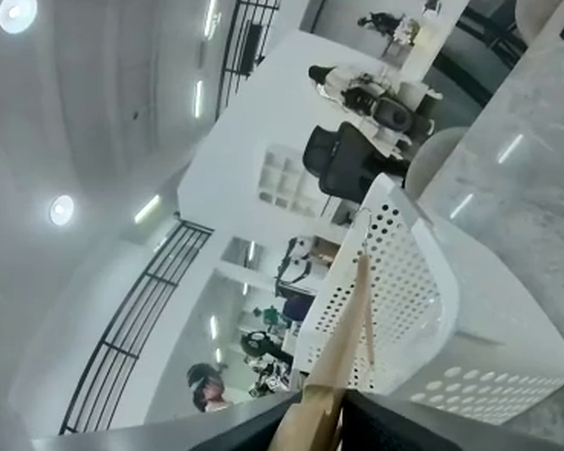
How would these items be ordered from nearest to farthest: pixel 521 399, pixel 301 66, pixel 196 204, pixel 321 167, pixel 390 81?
pixel 521 399, pixel 321 167, pixel 390 81, pixel 301 66, pixel 196 204

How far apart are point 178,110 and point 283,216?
17.228 ft

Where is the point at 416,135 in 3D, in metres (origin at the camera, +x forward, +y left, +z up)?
(2.606, -1.611, 1.204)

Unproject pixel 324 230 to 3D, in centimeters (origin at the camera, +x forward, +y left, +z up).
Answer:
(392.0, -71.8, -6.7)

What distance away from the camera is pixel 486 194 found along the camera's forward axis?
1.059 ft

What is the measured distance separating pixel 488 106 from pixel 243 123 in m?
3.700

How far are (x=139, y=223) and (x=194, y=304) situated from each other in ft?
9.724

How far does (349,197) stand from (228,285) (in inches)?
179.14

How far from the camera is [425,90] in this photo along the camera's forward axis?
241.1 cm

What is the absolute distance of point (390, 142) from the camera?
9.970ft

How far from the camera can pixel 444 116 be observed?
8.251ft

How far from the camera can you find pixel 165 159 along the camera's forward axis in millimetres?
7031

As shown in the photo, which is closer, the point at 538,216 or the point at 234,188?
the point at 538,216

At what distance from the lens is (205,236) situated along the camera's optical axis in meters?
5.323

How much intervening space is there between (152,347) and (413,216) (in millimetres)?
4384

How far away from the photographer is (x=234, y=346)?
234.30 inches

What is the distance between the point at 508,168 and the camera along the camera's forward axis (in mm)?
287

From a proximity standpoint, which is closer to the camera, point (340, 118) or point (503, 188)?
point (503, 188)

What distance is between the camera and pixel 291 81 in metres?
3.157

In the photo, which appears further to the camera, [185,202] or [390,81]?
[185,202]

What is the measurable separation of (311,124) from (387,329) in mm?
3466

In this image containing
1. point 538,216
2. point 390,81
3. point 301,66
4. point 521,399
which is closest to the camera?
point 521,399

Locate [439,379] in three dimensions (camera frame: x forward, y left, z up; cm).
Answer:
(8.6, -8.1, -7.9)
